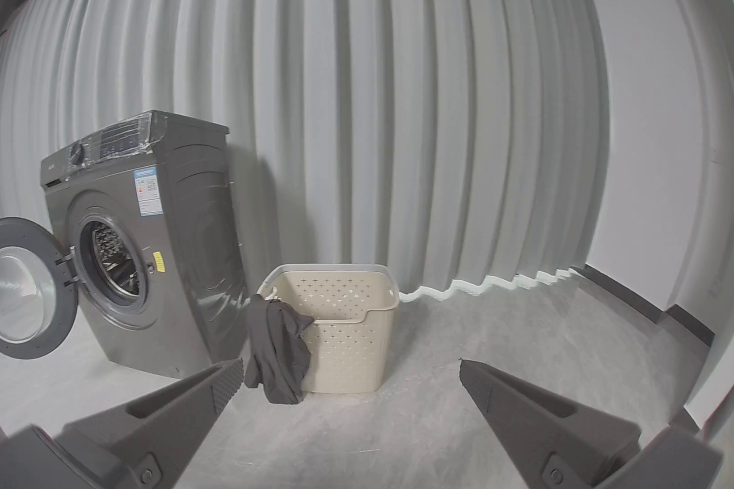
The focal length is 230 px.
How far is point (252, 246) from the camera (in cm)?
105.9
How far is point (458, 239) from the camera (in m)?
1.132
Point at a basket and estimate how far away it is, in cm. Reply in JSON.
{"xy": [346, 323], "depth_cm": 57.2}
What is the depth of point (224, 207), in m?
0.769
